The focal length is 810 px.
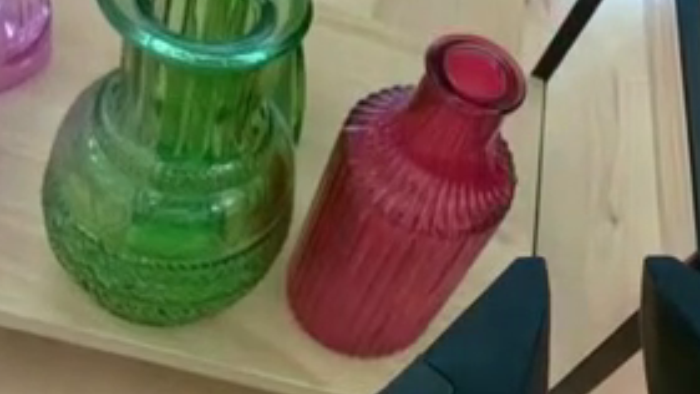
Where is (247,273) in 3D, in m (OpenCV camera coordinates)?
(-0.030, 0.024, 0.268)

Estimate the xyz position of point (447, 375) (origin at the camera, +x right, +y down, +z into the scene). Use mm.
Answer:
(9, 16, 71)

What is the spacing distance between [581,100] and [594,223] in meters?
0.10

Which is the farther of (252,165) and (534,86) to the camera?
(534,86)

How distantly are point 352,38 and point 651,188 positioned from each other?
0.20m

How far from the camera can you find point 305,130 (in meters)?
0.36

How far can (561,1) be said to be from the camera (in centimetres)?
54.6

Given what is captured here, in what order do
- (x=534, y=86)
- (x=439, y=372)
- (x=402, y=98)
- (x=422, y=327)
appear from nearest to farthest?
1. (x=439, y=372)
2. (x=402, y=98)
3. (x=422, y=327)
4. (x=534, y=86)

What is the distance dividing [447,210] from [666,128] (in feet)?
1.03

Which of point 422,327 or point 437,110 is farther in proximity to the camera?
point 422,327

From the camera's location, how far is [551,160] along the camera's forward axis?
1.478 feet

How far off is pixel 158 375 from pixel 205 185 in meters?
0.12

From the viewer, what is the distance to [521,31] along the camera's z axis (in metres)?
0.51

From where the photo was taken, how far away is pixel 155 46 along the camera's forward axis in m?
0.20

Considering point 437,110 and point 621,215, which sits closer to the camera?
point 437,110

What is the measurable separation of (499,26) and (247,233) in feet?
1.01

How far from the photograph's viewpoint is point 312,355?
30.2cm

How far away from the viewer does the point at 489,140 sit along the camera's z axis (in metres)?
0.23

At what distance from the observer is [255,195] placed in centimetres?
24.9

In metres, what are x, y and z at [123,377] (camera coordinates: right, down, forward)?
(-0.082, 0.067, 0.328)

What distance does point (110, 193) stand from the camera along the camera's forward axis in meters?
0.25

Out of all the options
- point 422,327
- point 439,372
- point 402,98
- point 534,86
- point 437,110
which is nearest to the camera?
point 439,372

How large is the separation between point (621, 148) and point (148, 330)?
301mm
